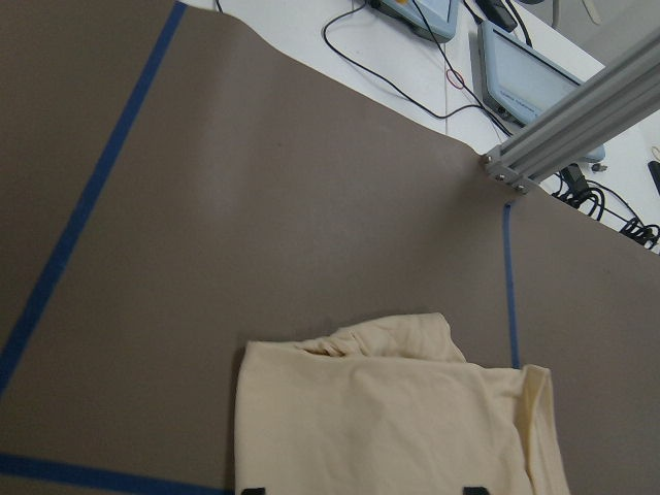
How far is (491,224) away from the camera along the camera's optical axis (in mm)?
502

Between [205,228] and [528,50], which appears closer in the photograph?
[205,228]

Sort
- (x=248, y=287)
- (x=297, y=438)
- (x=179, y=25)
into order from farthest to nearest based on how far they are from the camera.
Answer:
(x=179, y=25)
(x=248, y=287)
(x=297, y=438)

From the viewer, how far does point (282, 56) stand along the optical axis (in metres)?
0.492

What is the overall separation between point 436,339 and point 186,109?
0.930 ft

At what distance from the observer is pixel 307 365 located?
338 millimetres

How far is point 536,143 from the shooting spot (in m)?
0.495

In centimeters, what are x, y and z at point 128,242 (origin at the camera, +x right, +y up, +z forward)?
(-13.7, 0.5, 32.6)

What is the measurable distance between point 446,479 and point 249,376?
15.7 centimetres

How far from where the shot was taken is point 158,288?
320 mm

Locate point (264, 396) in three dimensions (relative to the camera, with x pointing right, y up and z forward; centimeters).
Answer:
(-4.3, -9.5, 31.3)

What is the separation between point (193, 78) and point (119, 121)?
8.5 centimetres

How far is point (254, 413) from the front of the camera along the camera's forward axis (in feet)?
1.000

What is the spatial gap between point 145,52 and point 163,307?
236 millimetres

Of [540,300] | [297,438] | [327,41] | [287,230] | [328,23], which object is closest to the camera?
[297,438]

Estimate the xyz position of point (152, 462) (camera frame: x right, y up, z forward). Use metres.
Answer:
(-0.101, -0.120, 0.270)

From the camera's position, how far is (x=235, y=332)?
0.329 m

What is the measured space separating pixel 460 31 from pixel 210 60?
57.8 centimetres

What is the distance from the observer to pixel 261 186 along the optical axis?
399 millimetres

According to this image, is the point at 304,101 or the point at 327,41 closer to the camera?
the point at 304,101

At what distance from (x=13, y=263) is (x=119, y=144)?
0.383ft

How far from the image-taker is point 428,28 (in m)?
0.799

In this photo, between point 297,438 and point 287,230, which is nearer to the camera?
point 297,438
